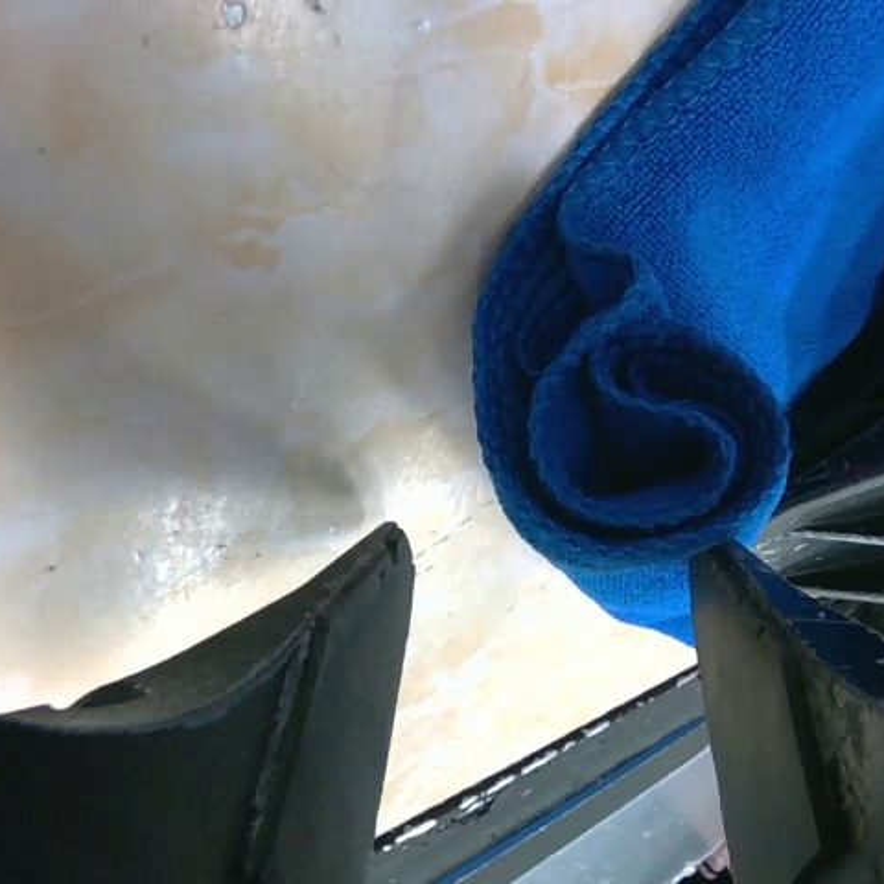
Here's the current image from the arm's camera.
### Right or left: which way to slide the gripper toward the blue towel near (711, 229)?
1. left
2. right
2. right

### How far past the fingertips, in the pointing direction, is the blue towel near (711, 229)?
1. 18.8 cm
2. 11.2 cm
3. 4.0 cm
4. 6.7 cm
3. 4.0 cm

